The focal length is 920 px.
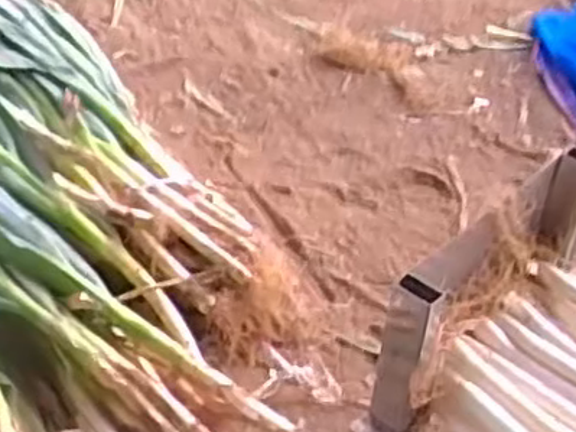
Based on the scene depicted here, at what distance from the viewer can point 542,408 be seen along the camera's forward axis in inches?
29.33

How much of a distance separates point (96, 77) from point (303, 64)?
1.156ft

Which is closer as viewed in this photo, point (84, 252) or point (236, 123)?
point (84, 252)

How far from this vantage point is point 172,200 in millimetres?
1114

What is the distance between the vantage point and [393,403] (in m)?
0.776

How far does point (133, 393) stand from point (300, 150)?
0.516 meters

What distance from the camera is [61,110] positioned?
3.834ft

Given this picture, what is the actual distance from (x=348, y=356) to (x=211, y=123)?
455 millimetres

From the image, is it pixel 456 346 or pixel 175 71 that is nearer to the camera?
pixel 456 346

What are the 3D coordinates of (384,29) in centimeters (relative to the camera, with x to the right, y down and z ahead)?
(15.3, -29.3, 151.8)

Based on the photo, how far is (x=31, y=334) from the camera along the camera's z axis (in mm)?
974

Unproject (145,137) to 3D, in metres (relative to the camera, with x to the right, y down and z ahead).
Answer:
(-0.184, -0.098, 1.202)

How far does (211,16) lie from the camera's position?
61.34 inches

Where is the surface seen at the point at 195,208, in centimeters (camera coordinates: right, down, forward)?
(-11.2, -0.7, 111.6)

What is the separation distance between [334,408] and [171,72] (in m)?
0.656

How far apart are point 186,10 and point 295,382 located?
2.539ft

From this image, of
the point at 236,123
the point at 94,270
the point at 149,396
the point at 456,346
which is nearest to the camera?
the point at 456,346

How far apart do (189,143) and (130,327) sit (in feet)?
1.382

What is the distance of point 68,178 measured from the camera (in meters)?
1.112

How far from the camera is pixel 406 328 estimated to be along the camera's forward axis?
29.43 inches

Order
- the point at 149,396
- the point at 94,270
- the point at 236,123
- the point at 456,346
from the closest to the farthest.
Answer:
1. the point at 456,346
2. the point at 149,396
3. the point at 94,270
4. the point at 236,123

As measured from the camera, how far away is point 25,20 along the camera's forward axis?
1.262m

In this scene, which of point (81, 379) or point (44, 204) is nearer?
point (81, 379)
